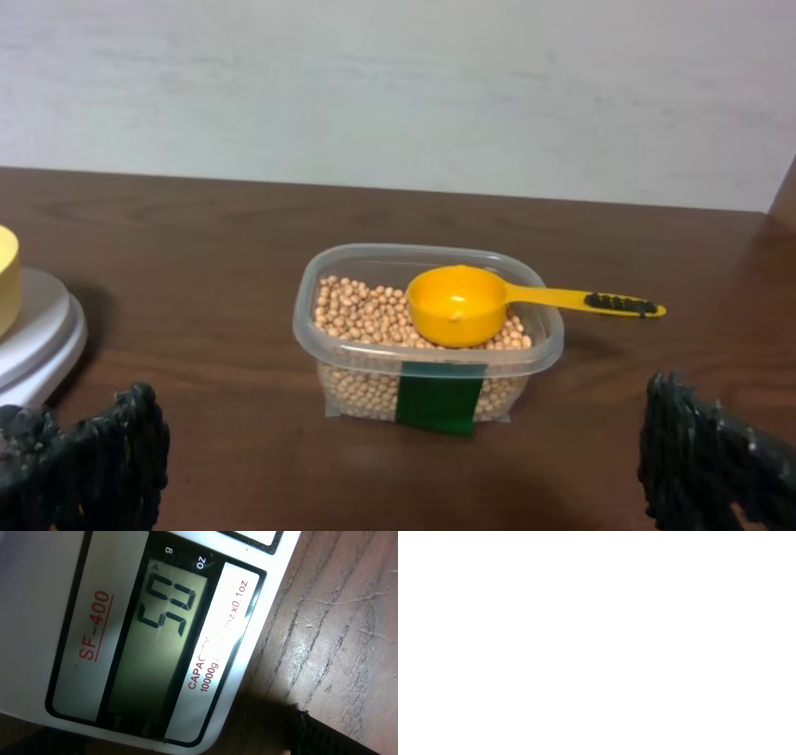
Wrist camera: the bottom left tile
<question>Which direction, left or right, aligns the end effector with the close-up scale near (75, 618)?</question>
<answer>left</answer>
